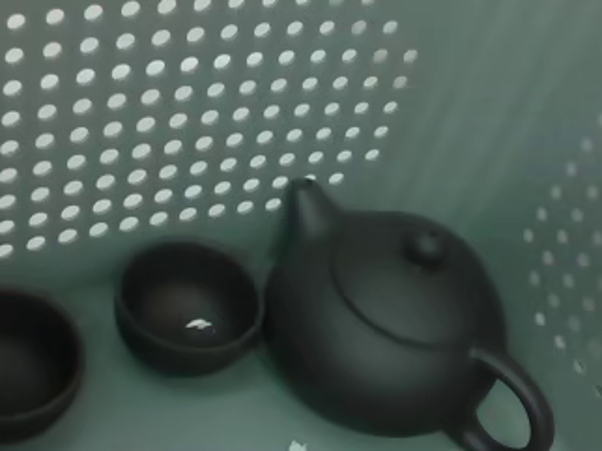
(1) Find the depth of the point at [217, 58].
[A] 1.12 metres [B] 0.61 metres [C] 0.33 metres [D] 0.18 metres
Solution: [C]
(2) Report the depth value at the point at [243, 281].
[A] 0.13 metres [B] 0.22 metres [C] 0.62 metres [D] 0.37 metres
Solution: [D]
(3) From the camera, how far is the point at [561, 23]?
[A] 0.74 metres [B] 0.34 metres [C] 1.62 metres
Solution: [B]
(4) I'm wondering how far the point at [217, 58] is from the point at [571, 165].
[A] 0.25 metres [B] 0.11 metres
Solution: [B]
